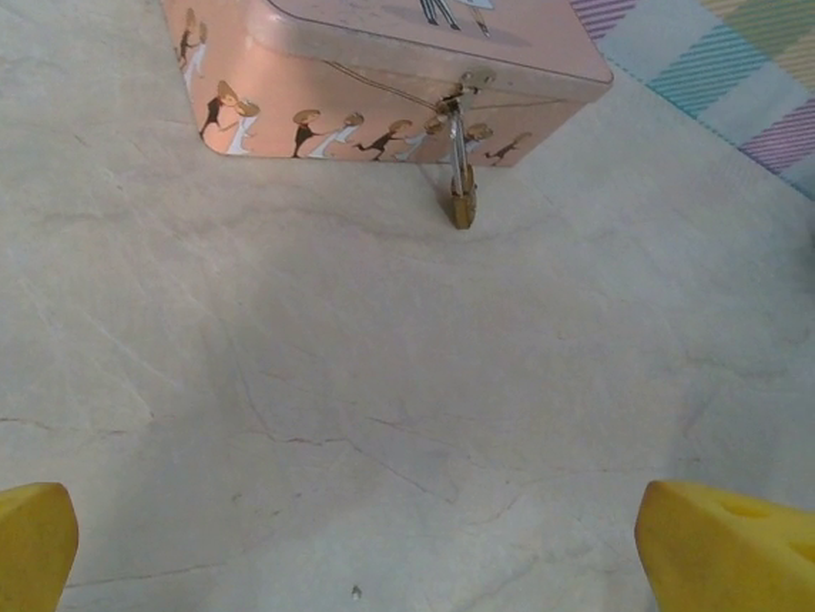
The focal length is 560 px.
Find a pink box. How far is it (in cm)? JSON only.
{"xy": [322, 57], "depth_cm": 23.4}
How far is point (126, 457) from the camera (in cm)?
19.9
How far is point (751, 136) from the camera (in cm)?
69.1
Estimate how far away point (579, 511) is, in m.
0.294
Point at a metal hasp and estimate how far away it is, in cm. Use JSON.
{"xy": [452, 107], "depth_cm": 29.9}
